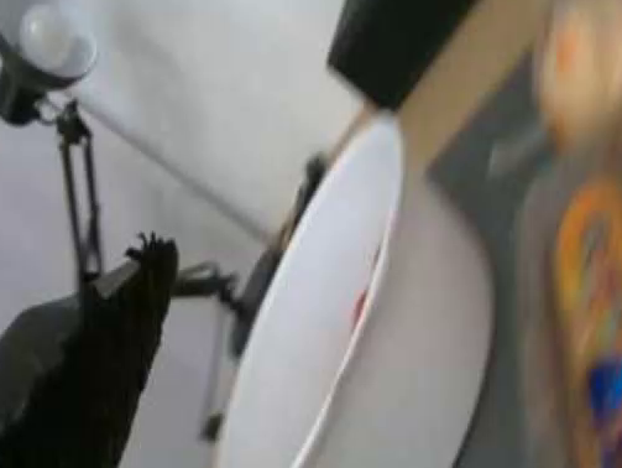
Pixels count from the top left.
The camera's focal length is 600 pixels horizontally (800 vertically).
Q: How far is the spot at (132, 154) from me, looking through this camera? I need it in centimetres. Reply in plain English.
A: In this image, the depth of the spot at (132, 154) is roughly 106.4 centimetres.
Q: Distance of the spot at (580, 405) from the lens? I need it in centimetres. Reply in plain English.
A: The spot at (580, 405) lies at roughly 26.6 centimetres from the camera.
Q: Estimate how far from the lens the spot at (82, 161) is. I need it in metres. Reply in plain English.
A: Seen from the camera, the spot at (82, 161) lies at a depth of 0.980 metres.
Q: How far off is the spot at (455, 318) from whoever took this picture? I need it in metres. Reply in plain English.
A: The spot at (455, 318) has a depth from the camera of 0.329 metres.
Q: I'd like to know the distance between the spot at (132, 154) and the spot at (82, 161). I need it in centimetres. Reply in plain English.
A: The distance of the spot at (132, 154) from the spot at (82, 161) is about 10.1 centimetres.
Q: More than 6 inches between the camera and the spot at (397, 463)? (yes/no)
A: yes
